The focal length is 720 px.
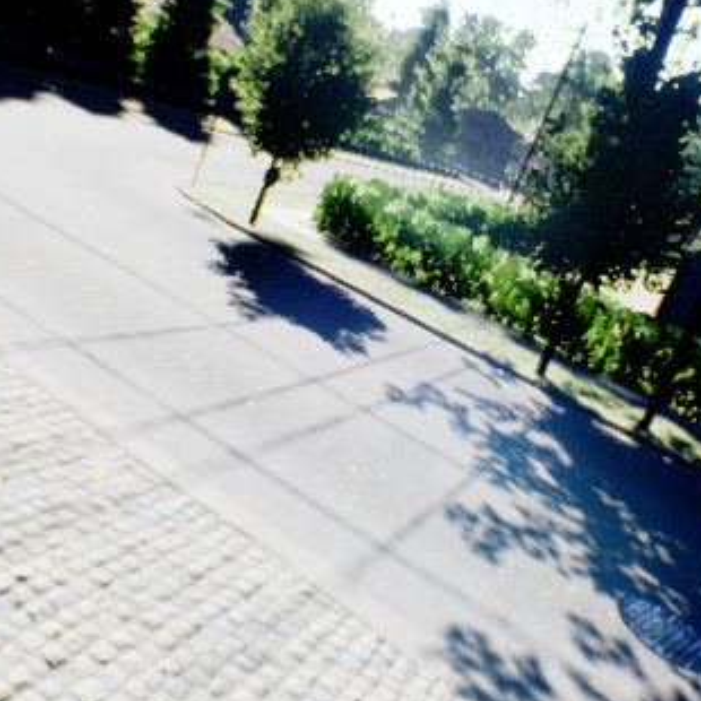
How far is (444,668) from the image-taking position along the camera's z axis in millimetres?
6149

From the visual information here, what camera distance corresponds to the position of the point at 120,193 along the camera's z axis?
16.7 meters

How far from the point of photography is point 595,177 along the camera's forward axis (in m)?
13.4

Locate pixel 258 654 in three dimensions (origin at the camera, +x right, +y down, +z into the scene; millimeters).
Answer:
(-610, 2152, 5592)

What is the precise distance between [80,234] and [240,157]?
1707 centimetres

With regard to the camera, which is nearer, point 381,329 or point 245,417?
point 245,417

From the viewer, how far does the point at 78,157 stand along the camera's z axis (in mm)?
18392

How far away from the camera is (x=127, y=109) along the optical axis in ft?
96.5

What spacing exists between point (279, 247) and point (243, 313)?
5.20 metres

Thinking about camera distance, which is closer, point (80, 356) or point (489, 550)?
point (489, 550)

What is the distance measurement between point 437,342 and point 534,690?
925 cm

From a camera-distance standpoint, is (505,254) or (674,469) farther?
(505,254)

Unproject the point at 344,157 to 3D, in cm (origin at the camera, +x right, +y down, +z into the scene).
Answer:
(-19, -1268, 4631)

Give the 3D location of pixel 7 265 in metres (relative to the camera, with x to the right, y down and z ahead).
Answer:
(-4.66, -1.24, 10.66)

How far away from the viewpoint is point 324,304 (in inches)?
573

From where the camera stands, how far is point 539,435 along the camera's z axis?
12.0 m

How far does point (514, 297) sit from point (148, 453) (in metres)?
12.1

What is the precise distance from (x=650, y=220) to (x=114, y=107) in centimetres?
2275

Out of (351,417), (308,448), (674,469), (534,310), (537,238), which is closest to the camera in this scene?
(308,448)

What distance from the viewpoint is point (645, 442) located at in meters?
13.7

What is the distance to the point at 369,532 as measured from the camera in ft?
25.0

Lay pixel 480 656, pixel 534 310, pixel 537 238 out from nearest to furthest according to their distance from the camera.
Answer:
pixel 480 656 < pixel 537 238 < pixel 534 310

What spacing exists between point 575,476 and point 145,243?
345 inches
